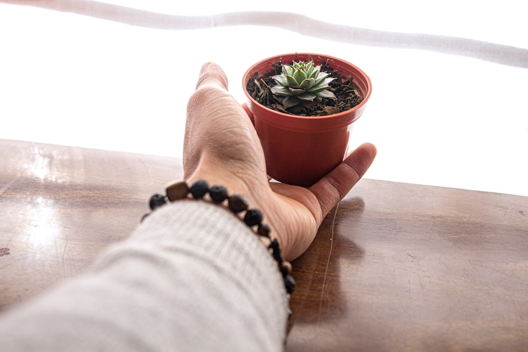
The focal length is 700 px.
**Question:** what length is the succulent rosette
Answer in mm.
**Answer:** 41

**Question:** how long the pot rim in real life
Answer in mm.
**Answer:** 87

**Question:** Planning a pinch grasp on the red plastic pot: how wide is it (mm)?
**Answer:** 87

**Question:** Give an estimate of the overall length of the beaded bracelet. Answer in mm.
**Answer:** 75

